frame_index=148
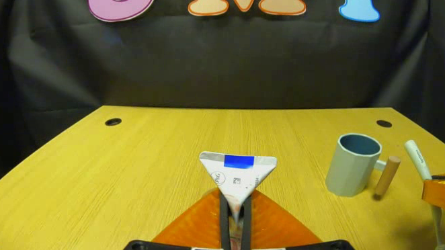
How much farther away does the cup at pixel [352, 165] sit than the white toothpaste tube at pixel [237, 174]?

5.0 in

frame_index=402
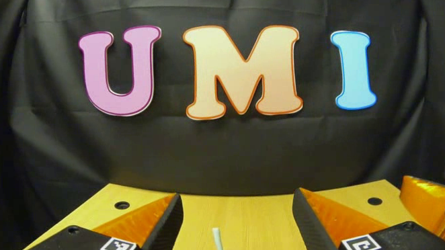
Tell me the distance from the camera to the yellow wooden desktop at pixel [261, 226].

20.4 in

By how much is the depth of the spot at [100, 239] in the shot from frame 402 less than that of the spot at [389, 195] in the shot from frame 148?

8.0 in

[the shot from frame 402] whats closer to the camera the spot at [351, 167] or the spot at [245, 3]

the spot at [245, 3]

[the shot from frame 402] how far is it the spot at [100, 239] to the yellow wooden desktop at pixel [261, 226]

20.9 in

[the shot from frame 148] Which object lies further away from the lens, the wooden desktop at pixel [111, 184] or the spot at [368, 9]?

the spot at [368, 9]

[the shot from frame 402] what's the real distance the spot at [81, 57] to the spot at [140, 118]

12.3 in

